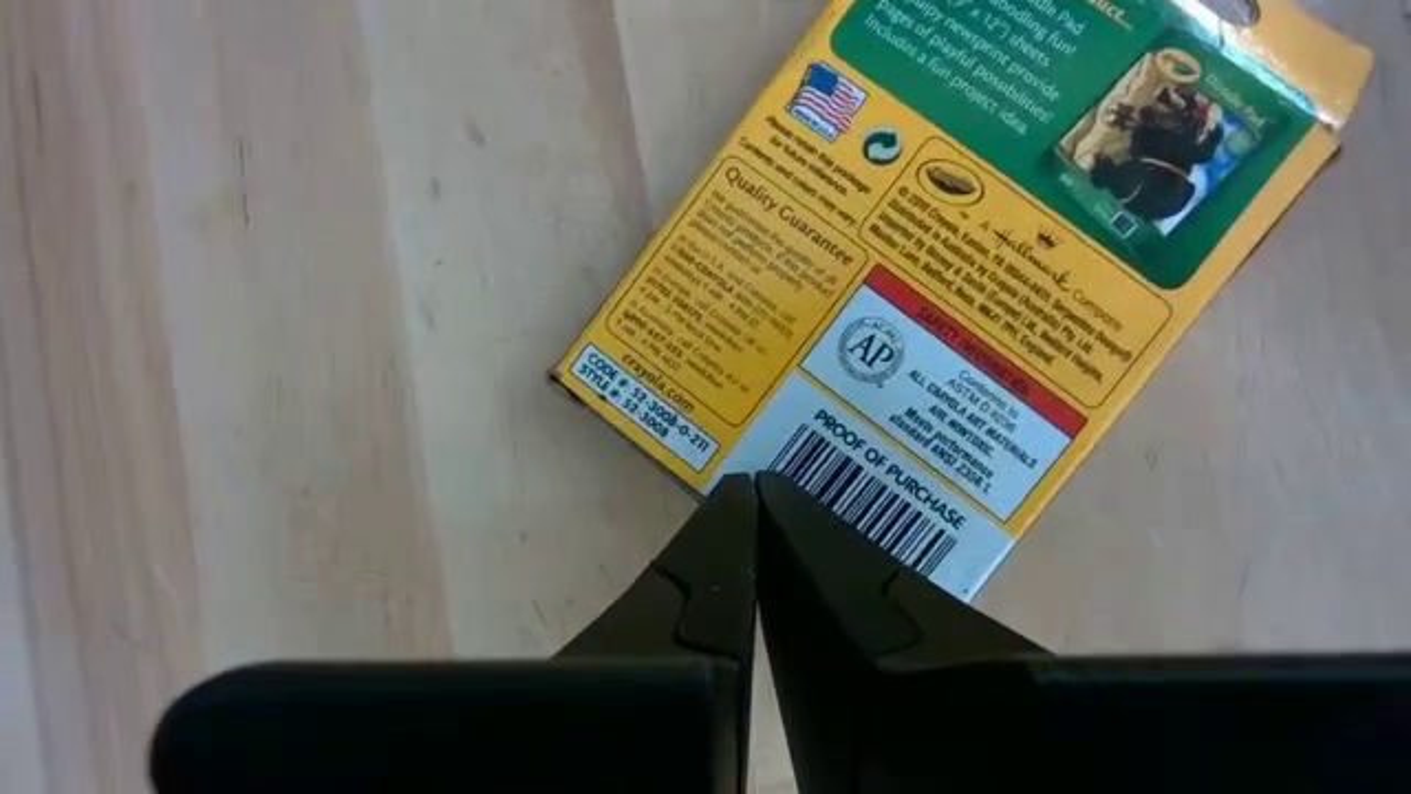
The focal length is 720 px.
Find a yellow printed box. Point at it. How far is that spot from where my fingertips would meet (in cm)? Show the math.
Where the fingertips would meet: pixel (771, 515), depth: about 10.9 cm
Yellow printed box: pixel (1006, 173), depth: about 9.9 cm
Ahead = object depth - fingertip depth = 9.9 - 10.9 = -1.0 cm
Right of the fingertips: about 3.2 cm
Down from the fingertips: about -4.9 cm
Distance = sqrt(ahead^2 + right^2 + down^2) = sqrt((-1.0)^2 + 3.2^2 + (-4.9)^2) = 5.9 cm
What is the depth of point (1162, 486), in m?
0.106
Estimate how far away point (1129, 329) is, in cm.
9.6
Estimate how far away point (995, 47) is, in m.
0.100
